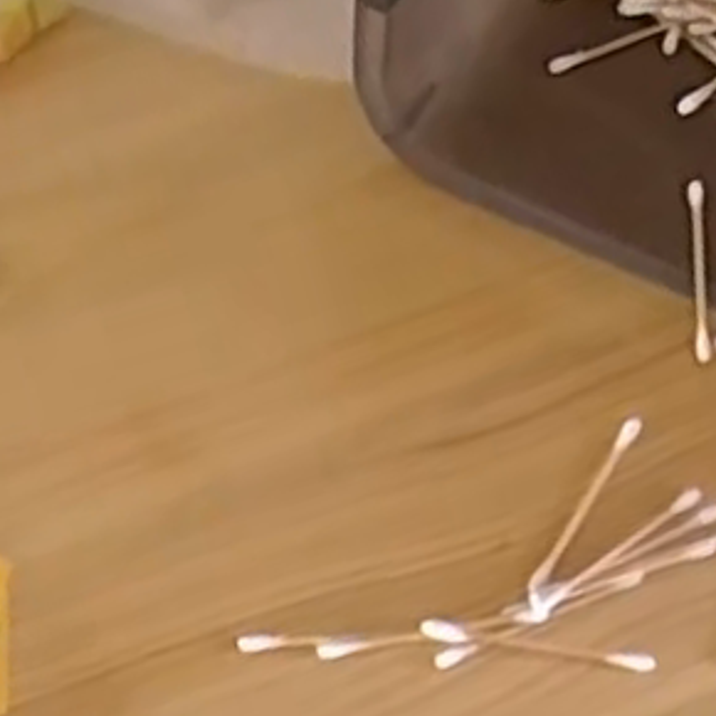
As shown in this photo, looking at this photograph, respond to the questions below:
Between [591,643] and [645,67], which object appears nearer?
[591,643]

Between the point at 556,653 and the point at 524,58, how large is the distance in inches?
8.91

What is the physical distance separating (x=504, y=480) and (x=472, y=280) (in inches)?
2.90

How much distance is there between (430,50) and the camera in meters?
0.603

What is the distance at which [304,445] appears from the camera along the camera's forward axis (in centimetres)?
54.1

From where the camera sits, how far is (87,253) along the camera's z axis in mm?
563

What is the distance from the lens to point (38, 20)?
60.6 cm

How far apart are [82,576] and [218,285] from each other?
10.7 cm

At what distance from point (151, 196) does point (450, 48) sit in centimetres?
12.5

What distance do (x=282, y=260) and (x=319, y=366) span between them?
4.0 cm

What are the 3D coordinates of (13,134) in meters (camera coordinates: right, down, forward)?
(-0.121, -0.078, 0.583)

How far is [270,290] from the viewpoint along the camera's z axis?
560 millimetres

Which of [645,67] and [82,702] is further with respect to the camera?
[645,67]

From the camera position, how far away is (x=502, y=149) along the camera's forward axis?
595 millimetres

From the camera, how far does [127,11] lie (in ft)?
2.004

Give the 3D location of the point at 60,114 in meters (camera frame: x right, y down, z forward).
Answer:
(-0.105, -0.086, 0.588)

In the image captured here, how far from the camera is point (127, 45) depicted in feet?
1.981

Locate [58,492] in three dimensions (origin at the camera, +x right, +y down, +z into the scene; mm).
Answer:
(-94, 42, 529)

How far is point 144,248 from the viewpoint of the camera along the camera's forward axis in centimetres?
56.4

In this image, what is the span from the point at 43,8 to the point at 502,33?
0.170 meters
